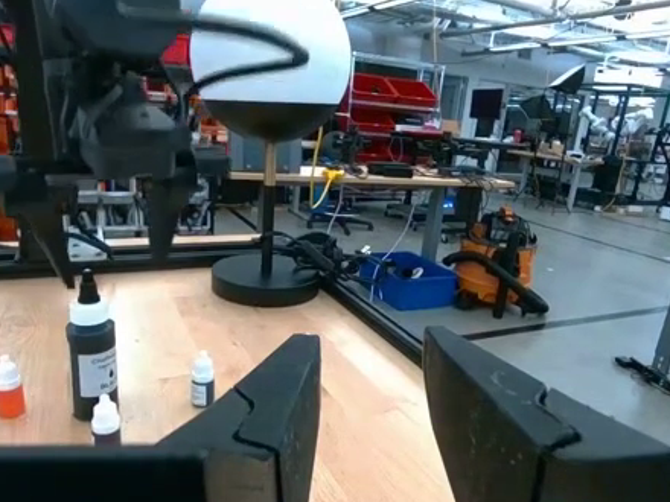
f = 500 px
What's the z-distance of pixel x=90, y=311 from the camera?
Somewhere near 36.8 cm.
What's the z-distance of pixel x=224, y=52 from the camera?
Somewhere near 56.9 cm.
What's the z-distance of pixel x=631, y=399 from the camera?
Somewhere near 210.2 cm.
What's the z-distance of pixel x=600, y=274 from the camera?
Somewhere near 385.6 cm.
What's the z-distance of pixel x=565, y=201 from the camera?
Somewhere near 559.0 cm.
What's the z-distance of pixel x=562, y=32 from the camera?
Somewhere near 541.6 cm.
